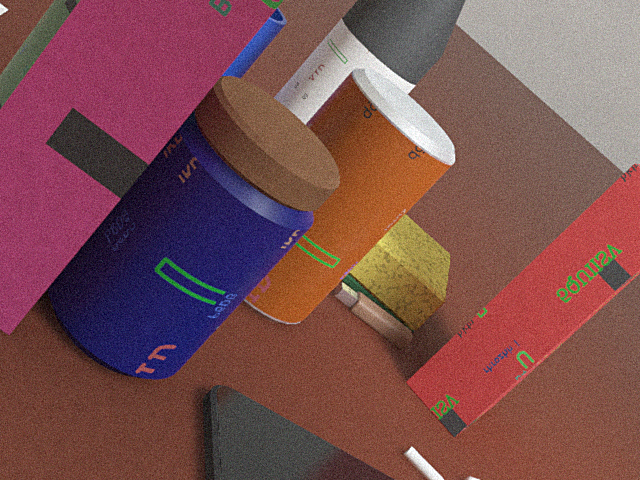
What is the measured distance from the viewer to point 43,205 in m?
0.31

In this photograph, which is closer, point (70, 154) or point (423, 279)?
point (70, 154)

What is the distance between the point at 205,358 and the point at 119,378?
0.06m

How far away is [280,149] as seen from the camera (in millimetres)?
322

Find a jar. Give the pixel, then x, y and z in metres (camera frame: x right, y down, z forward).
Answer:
[194,233], at (-0.043, -0.002, 0.325)

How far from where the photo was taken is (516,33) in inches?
110.56

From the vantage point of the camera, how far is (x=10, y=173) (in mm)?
304

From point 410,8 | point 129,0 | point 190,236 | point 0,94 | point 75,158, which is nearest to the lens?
point 129,0

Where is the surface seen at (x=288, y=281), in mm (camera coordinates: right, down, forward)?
(-15, 20, 462)

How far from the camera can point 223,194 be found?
0.32 m

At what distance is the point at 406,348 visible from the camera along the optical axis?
581 mm

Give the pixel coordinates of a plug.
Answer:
[374,316]

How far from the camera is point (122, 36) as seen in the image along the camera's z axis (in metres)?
0.29

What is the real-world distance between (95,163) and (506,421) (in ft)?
1.26

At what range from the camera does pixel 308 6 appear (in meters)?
1.25

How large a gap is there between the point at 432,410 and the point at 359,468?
0.424 ft

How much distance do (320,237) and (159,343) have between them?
0.13 m

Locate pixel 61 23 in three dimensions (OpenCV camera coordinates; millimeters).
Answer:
(-94, -79, 347)

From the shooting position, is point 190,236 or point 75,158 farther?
point 190,236
